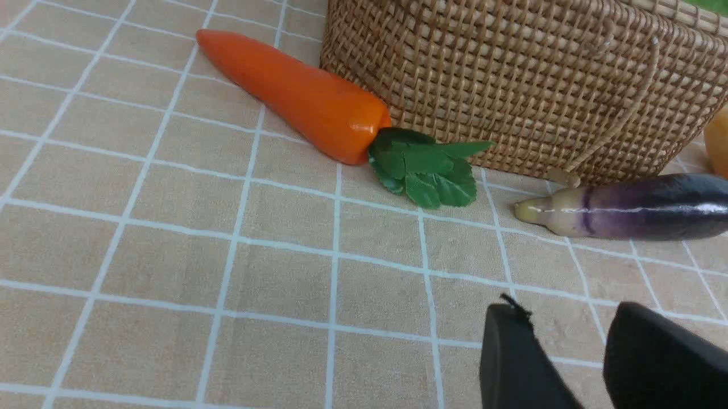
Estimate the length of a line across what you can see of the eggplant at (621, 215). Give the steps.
Real size ≈ 3.7 cm
Edges: (620, 182), (622, 240)
Size in pixels = √((622 - 620)² + (240 - 182)²) = 58 px
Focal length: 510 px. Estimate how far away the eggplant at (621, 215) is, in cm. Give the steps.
Depth = focal length × real size / size in pixels = 510 × 3.7 / 58 = 32.5 cm
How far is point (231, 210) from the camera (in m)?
0.259
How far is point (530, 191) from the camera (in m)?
0.352
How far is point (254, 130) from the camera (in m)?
0.307
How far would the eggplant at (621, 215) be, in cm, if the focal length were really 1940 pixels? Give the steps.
Depth = focal length × real size / size in pixels = 1940 × 3.7 / 58 = 123.8 cm
